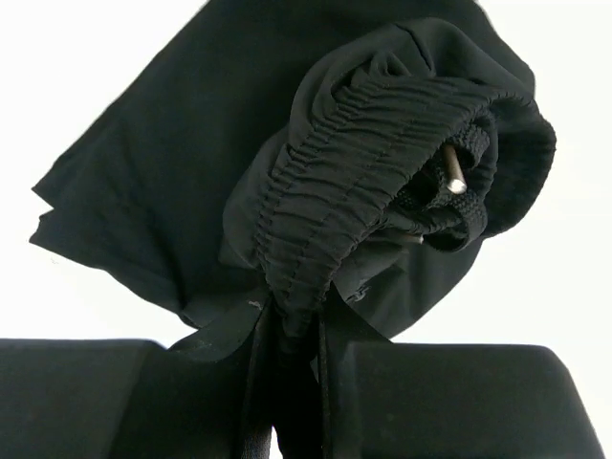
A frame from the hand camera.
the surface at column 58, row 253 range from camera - 18.3 centimeters
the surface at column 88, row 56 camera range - 16.9 centimeters
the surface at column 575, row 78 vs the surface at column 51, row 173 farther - The surface at column 575, row 78
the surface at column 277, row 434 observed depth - 10.3 centimeters
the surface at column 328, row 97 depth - 13.4 centimeters
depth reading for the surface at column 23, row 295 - 18.9 centimeters
